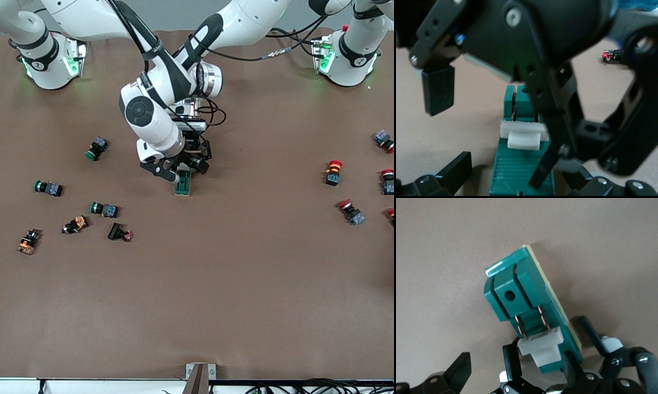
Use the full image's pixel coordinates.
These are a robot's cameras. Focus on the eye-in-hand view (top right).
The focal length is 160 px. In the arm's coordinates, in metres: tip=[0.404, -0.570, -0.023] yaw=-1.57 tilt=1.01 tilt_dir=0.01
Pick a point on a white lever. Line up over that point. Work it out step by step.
White lever: at (523, 136)
Where the gripper would land: (518, 159)
Error right in the image: about 0.008 m
Error up in the image: about -0.017 m, after correcting for the viewing angle (in raw pixels, the point is above the landing spot)
Image right, in the arm's axes = (cos(yaw), sin(yaw)) = (cos(-1.57), sin(-1.57)) = (0.001, -1.000)
Image up, in the arm's axes = (-sin(yaw), cos(yaw)) = (1.000, 0.001)
Move = error right * image right + error up * image up = 0.008 * (0.001, -1.000) + (-0.017) * (1.000, 0.001) = (-0.017, -0.008) m
New position = tip + move = (0.404, -0.570) + (-0.017, -0.008) = (0.387, -0.578) m
Length of the move = sqrt((-0.017)^2 + (-0.008)^2) = 0.019 m
Lined up already (within 0.02 m)? 0.019 < 0.02, so yes
